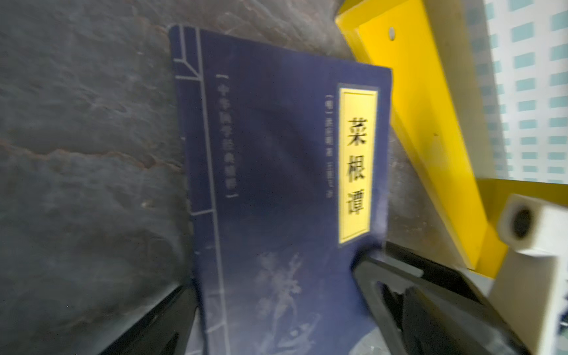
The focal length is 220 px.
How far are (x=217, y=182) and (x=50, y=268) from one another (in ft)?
0.203

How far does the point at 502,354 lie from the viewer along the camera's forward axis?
0.110 metres

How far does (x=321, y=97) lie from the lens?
0.121 meters

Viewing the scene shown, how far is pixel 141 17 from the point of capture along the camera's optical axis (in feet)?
0.299

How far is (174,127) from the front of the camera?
10.1 cm

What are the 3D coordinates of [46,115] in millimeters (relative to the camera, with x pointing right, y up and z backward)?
(-80, 19, -79)

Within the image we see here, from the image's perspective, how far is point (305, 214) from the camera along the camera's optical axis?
0.411 feet

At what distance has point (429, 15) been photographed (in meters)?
0.213

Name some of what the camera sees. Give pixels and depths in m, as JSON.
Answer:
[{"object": "navy book", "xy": [277, 188], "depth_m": 0.113}, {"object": "bench", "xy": [78, 137], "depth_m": 0.084}, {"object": "shelf", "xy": [421, 119], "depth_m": 0.219}]

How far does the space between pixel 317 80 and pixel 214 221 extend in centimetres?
8.5

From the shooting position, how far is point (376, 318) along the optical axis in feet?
0.477

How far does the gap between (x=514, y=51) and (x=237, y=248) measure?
633mm

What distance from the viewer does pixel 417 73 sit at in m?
0.205

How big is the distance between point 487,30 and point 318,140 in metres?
0.476

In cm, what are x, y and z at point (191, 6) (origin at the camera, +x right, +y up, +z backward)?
(-4.2, 7.2, -10.1)

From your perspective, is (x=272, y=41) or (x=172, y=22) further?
(x=272, y=41)

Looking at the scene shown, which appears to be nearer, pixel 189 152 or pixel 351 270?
pixel 189 152
